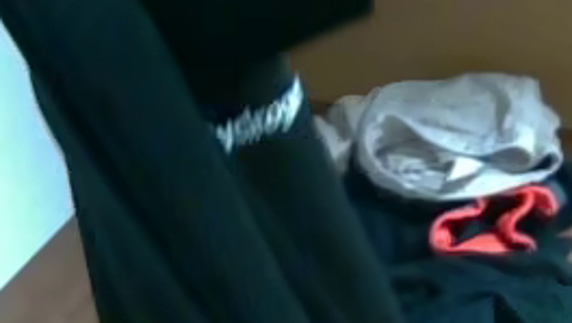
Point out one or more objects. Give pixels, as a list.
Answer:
- cloth [232, 298]

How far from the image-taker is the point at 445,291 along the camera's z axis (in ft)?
2.036

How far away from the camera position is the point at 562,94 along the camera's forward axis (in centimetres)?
84.8

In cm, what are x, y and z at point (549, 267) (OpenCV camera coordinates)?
(24.7, 9.8, 62.9)

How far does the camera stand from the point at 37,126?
0.847 meters

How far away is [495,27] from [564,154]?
177 millimetres

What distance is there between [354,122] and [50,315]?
1.282ft

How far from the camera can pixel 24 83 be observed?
2.701ft

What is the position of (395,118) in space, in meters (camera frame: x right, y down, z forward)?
(0.124, -0.049, 0.798)

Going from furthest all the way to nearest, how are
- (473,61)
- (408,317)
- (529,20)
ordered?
(473,61), (529,20), (408,317)

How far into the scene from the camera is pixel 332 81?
1.006 metres

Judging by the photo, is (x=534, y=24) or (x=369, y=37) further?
(x=369, y=37)

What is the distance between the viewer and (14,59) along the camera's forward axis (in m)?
0.810

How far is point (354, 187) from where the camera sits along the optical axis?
2.591 feet

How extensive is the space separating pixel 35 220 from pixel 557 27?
63.2 centimetres

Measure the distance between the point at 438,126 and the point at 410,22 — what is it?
16.6 cm

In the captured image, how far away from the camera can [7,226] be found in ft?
2.706

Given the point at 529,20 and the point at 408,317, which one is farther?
the point at 529,20
